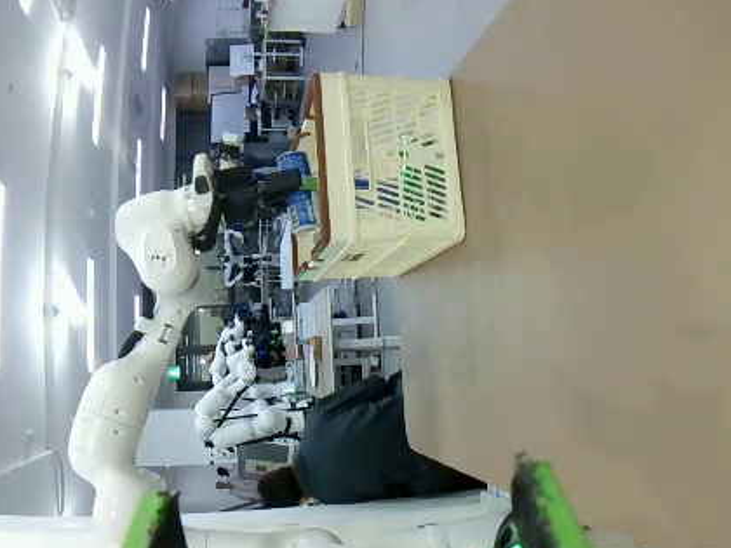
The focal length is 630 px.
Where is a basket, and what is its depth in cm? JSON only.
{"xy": [383, 159], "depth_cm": 85.6}
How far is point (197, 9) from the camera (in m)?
5.187
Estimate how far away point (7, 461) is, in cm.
294.4
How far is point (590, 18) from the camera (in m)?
0.521
